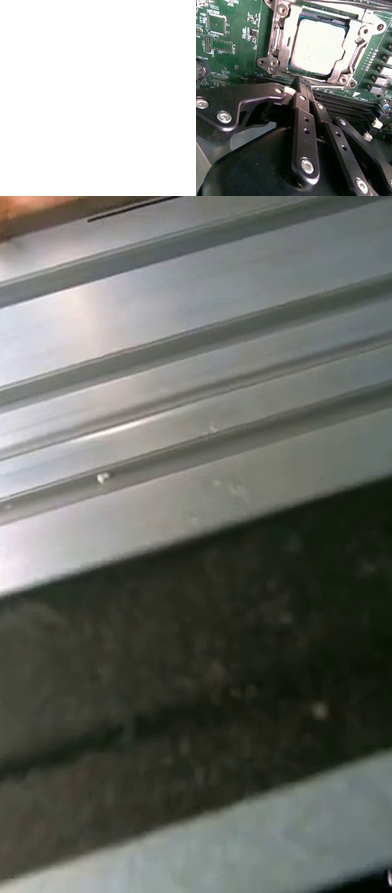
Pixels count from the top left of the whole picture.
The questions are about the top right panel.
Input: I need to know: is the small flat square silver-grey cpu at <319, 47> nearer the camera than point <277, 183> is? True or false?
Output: false
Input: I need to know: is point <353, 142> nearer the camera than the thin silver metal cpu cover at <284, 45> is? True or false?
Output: true
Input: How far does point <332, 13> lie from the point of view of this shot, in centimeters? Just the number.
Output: 12.7
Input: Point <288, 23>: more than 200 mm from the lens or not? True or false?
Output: false
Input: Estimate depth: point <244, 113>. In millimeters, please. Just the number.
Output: 94
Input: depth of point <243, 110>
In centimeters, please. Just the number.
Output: 9.1
